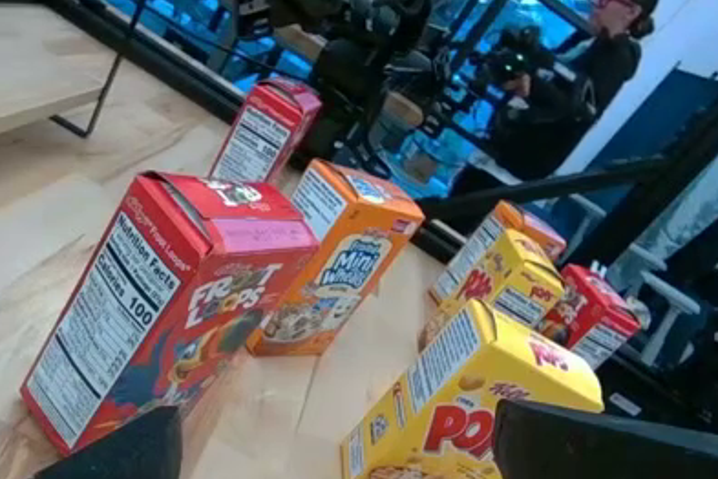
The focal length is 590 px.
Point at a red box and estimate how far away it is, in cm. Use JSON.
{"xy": [282, 105], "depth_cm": 40.6}
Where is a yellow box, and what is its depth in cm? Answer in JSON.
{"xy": [419, 474], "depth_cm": 31.6}
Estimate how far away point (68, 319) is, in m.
0.232
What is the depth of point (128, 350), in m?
0.218
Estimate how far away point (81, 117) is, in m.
0.470
